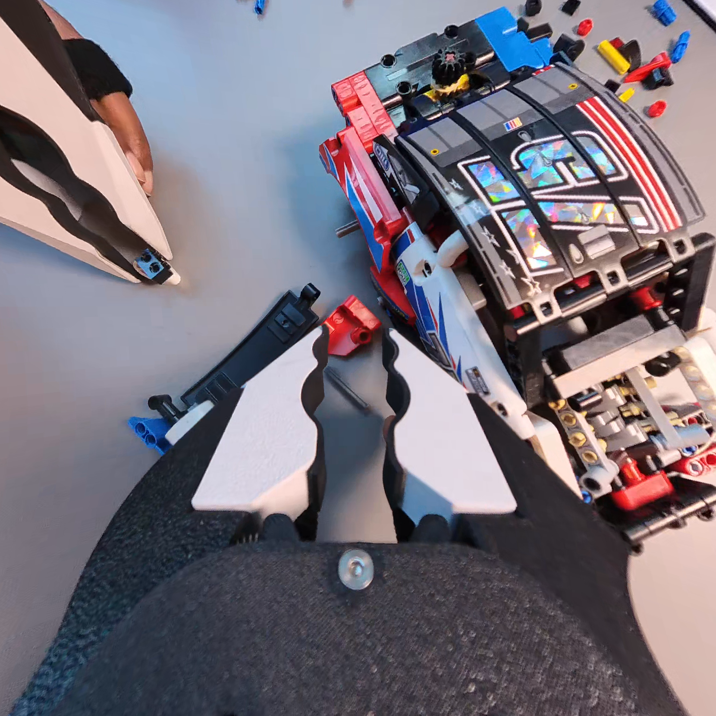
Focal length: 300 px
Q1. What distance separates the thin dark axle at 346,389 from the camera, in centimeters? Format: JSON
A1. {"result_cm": 16.2}

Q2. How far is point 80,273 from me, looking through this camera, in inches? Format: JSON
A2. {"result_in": 7.3}

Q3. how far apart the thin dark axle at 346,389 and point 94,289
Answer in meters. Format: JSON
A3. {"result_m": 0.167}

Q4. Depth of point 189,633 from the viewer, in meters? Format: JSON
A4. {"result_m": 0.043}

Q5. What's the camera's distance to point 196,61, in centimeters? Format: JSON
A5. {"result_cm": 20.2}

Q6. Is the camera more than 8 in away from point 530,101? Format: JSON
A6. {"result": false}

